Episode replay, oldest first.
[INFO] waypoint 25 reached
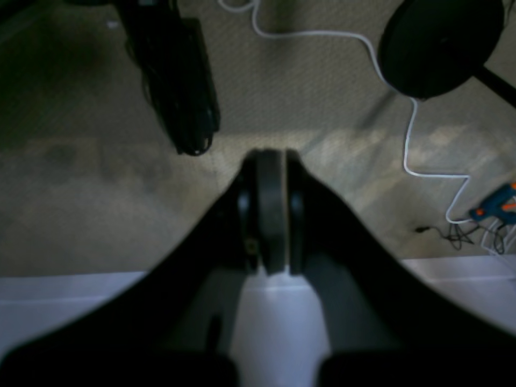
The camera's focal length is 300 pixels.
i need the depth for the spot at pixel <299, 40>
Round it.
32 cm
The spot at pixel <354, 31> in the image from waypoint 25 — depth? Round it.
31 cm
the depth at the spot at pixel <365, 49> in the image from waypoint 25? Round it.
33 cm
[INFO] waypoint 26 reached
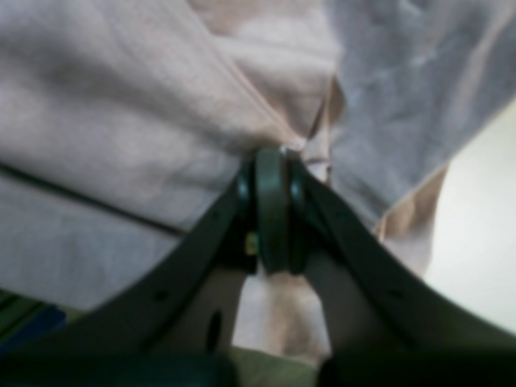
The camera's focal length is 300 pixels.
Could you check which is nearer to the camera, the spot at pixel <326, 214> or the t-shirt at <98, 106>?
the spot at pixel <326, 214>
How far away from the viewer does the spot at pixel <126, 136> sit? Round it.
12 cm
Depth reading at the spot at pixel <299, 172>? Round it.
10 cm
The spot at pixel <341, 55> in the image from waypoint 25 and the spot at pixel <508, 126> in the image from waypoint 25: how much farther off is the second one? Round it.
5 cm
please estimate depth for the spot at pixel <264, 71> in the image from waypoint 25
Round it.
34 cm
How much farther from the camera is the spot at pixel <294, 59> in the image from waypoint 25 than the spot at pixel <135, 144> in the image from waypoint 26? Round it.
22 cm
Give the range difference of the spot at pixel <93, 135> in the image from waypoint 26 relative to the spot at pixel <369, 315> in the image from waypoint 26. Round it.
6 cm
